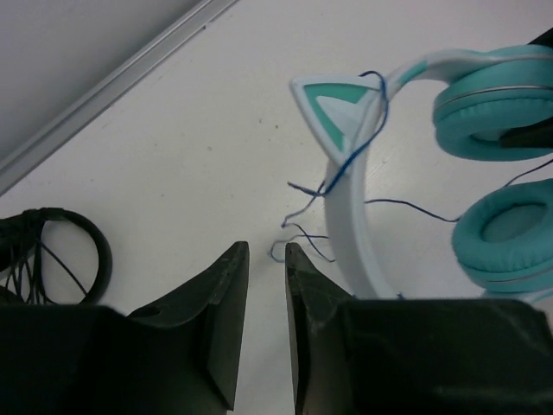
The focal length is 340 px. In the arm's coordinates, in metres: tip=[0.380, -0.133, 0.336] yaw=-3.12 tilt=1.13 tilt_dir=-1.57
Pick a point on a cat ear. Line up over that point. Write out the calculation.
Cat ear: at (333, 101)
Where the gripper would land: (270, 282)
Gap right in the image ≈ 0.034 m
Gap up in the image ≈ 0.072 m
Image right, in the arm's axes = (cos(yaw), sin(yaw)) = (cos(-3.12), sin(-3.12)) = (-1.000, -0.022)
Image up, in the arm's axes = (-sin(yaw), cos(yaw)) = (0.022, -1.000)
Move = gap right × image right + gap up × image up = 0.034 × (-1.000, -0.022) + 0.072 × (0.022, -1.000) = (-0.032, -0.073) m
Goal = tip + move = (0.380, -0.133) + (-0.032, -0.073) = (0.348, -0.206) m
Distance to move = √((-0.032)² + (-0.073)²) = 0.080 m
Already lined up (within 0.02 m)? 0.080 ≥ 0.02, so no
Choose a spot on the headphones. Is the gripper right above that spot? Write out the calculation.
Headphones: at (498, 92)
Where the gripper would land: (270, 282)
Gap right in the image ≈ 0.129 m
Gap up in the image ≈ 0.087 m
Image right, in the arm's axes = (cos(yaw), sin(yaw)) = (cos(-3.12), sin(-3.12)) = (-1.000, -0.022)
Image up, in the arm's axes = (-sin(yaw), cos(yaw)) = (0.022, -1.000)
Move = gap right × image right + gap up × image up = 0.129 × (-1.000, -0.022) + 0.087 × (0.022, -1.000) = (-0.127, -0.090) m
Goal = tip + move = (0.380, -0.133) + (-0.127, -0.090) = (0.253, -0.223) m
Distance to move = √((-0.127)² + (-0.090)²) = 0.156 m
Lined up (within 0.02 m)? 0.156 ≥ 0.02, so no
